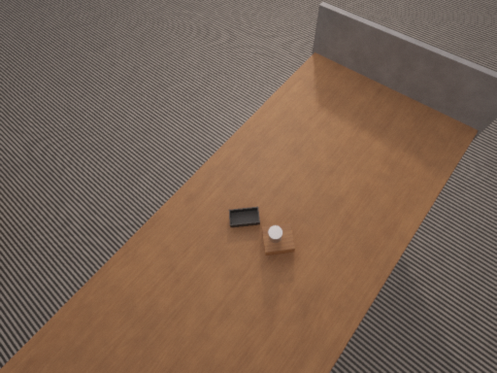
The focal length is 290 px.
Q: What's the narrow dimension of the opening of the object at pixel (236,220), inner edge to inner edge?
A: 4.2 cm.
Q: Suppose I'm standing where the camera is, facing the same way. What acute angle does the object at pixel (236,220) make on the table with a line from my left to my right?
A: 5 deg.
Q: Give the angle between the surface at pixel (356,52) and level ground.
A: 90 deg.
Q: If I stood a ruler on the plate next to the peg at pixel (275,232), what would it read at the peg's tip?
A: 4.0 cm.
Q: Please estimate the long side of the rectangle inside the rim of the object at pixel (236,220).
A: 8.0 cm.
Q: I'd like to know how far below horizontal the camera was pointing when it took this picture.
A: 64 deg.
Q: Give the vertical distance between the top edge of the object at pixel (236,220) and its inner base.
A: 2.0 cm.
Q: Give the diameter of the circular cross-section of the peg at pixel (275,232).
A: 3.6 cm.
